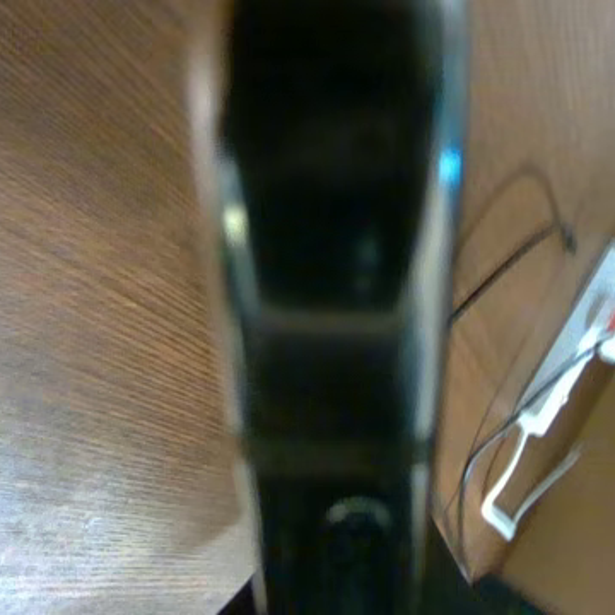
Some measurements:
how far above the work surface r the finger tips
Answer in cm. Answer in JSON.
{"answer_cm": 10.9}
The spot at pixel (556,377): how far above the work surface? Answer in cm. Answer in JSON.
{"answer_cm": 1.8}
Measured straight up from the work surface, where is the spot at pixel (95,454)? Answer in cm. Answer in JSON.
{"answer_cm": 0.0}
